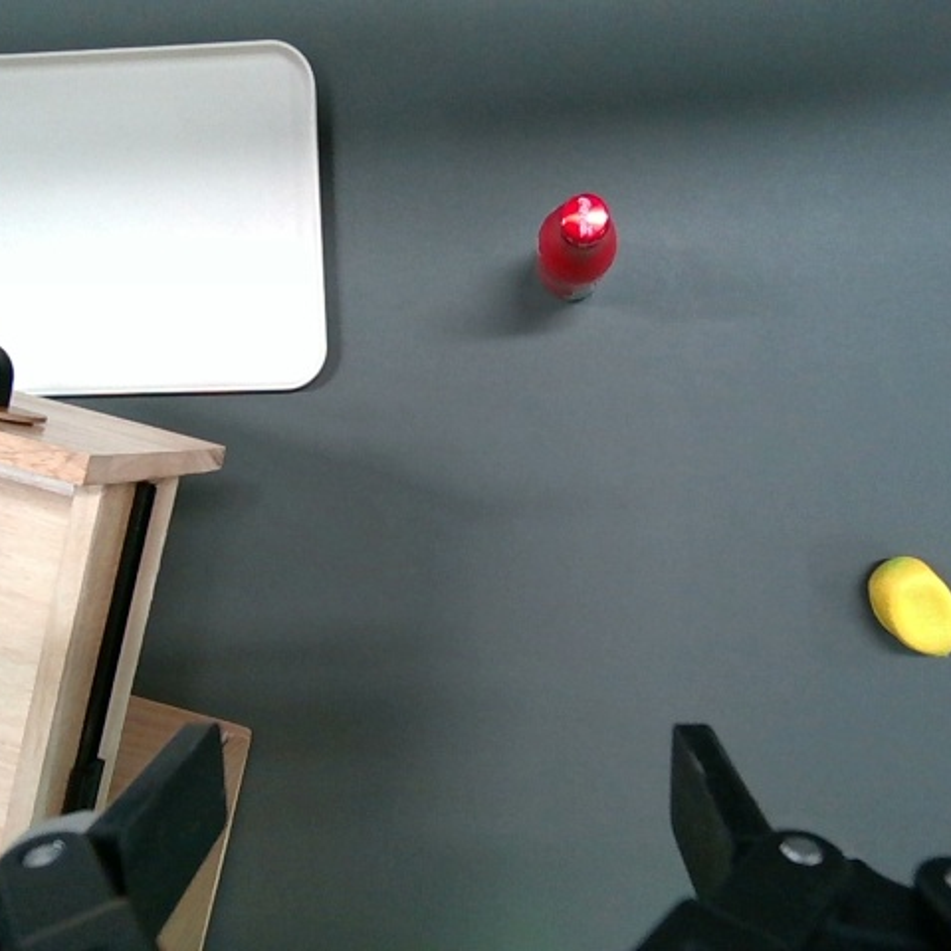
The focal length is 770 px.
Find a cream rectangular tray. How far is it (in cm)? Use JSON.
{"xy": [102, 212], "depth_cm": 62.1}
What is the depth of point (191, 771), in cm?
12.6
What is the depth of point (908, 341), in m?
0.603
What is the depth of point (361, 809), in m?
0.663
